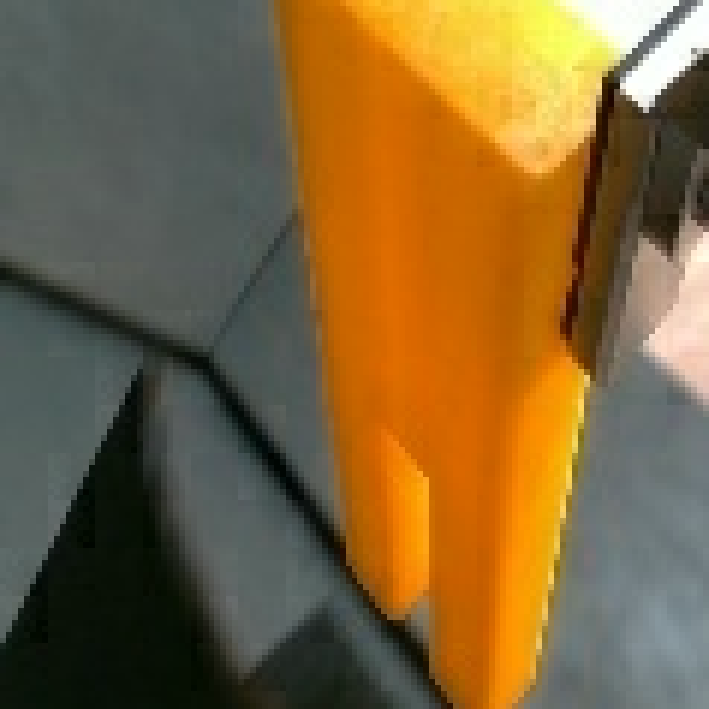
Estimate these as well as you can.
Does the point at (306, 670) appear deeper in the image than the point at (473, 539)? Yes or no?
yes
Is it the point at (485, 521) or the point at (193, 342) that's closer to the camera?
the point at (485, 521)
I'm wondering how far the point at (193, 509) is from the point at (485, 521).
around 23.2 cm
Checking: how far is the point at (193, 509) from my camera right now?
around 37.7 cm
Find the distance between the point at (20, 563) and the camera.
around 27.0 cm
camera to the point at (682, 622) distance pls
around 40.7 cm
